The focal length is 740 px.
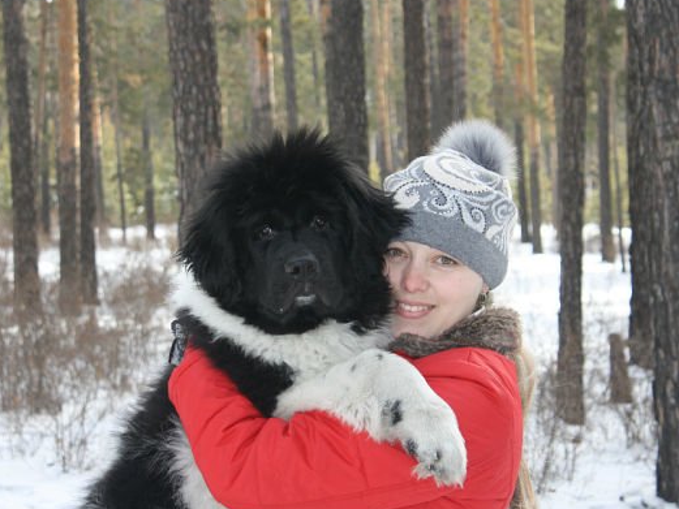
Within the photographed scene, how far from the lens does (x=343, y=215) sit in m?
2.65

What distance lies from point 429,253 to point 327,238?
41cm

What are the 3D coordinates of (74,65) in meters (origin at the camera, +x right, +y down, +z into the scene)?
(-5.02, -3.59, 14.01)

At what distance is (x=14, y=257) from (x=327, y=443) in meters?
11.1

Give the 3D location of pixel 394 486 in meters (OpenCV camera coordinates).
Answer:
(0.14, 0.59, 1.89)

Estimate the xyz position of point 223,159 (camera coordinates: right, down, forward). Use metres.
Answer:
(-0.42, -0.34, 2.68)

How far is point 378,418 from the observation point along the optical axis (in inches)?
78.8

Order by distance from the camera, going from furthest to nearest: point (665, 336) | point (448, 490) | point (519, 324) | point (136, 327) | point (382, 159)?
point (382, 159)
point (136, 327)
point (665, 336)
point (519, 324)
point (448, 490)

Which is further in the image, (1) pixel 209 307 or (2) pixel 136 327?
(2) pixel 136 327

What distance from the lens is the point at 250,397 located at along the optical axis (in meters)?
2.41

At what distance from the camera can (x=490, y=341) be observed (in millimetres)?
2181

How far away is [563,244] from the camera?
8.47 metres

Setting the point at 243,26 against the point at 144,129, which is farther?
the point at 144,129

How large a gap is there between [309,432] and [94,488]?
107cm

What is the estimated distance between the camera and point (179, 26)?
5.59m

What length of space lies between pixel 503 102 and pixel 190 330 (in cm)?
2413

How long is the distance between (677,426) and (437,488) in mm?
3864

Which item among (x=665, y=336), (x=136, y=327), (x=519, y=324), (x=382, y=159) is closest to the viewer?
(x=519, y=324)

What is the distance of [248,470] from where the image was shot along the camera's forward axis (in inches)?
75.4

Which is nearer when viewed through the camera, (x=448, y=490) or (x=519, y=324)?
(x=448, y=490)

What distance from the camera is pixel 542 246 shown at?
29.8m

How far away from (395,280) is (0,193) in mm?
39956

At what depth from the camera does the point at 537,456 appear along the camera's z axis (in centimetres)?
634
